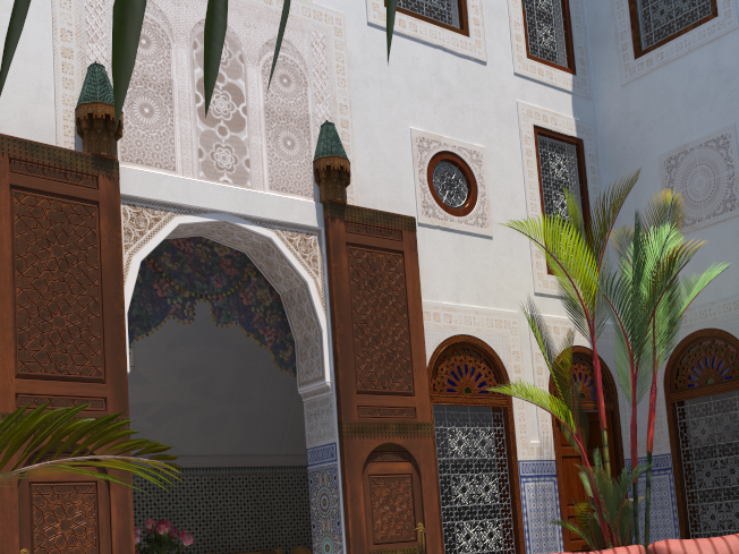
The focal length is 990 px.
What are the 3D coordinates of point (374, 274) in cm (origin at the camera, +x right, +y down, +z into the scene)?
(3, -1, 524)

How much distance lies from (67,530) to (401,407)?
1.83 metres

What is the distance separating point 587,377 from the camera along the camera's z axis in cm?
617

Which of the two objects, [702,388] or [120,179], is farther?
[702,388]

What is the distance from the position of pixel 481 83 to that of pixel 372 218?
140cm

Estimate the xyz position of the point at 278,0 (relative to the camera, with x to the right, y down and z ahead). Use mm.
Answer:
(-457, -1400, 5405)

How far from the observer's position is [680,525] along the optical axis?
230 inches

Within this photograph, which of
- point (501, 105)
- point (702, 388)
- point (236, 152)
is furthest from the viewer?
point (501, 105)

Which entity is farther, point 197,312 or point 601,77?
point 197,312

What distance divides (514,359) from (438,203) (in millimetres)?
1004

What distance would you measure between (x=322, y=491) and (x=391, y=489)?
349 mm

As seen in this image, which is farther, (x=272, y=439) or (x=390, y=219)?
(x=272, y=439)

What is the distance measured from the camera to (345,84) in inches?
218

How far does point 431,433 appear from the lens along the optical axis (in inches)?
204

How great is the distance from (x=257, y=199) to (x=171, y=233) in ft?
1.46

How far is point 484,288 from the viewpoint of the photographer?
5789 millimetres

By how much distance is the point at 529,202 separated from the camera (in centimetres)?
620

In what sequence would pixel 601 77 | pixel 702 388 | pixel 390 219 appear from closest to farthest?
1. pixel 390 219
2. pixel 702 388
3. pixel 601 77

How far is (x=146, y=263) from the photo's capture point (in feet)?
16.1

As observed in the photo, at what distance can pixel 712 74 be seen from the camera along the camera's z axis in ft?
20.0

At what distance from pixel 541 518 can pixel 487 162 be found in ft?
7.04

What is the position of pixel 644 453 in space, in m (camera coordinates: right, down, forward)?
(1.74, 1.11, 6.12)

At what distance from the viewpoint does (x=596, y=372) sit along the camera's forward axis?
5.23 meters
